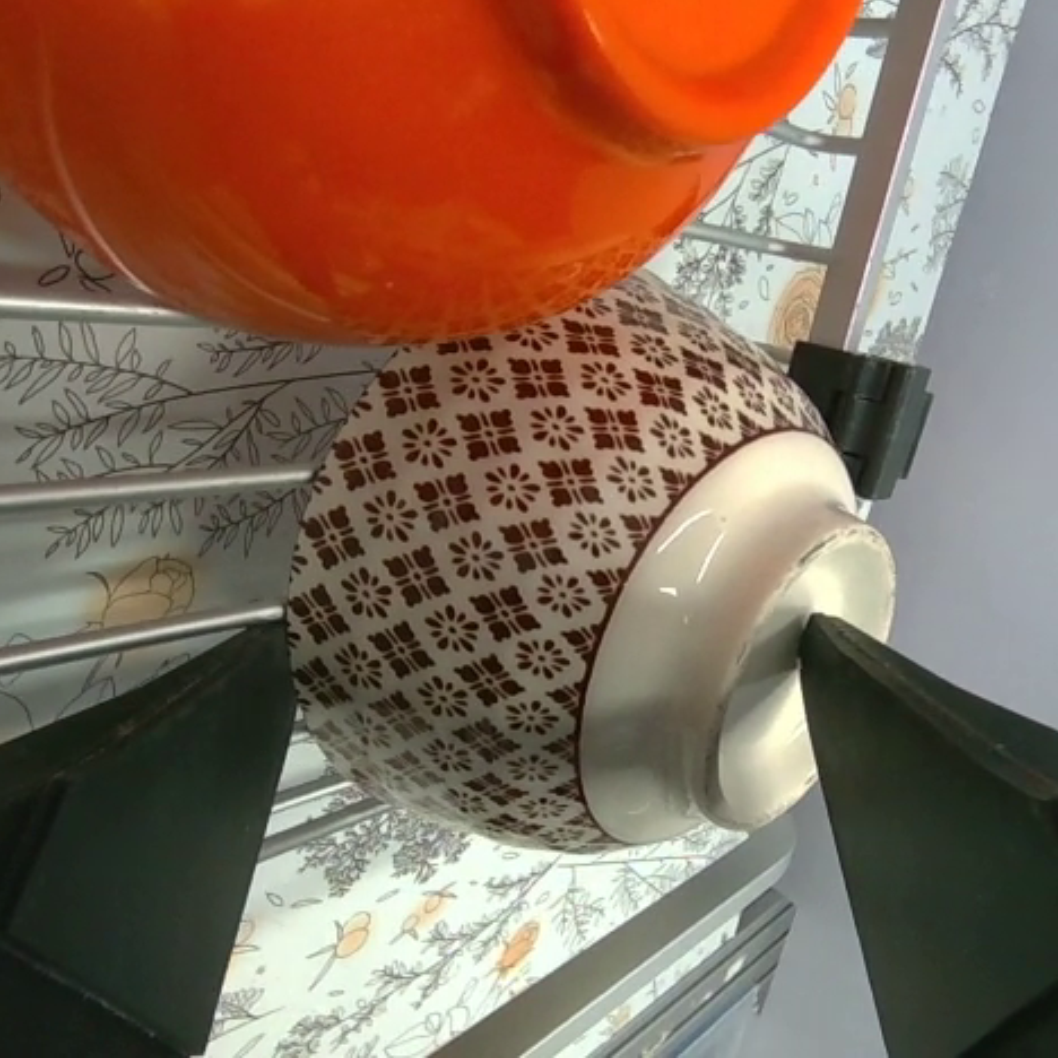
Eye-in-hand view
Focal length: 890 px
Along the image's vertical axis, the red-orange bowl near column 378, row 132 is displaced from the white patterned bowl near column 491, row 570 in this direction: up.
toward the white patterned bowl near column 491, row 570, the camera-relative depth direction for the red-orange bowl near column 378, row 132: farther
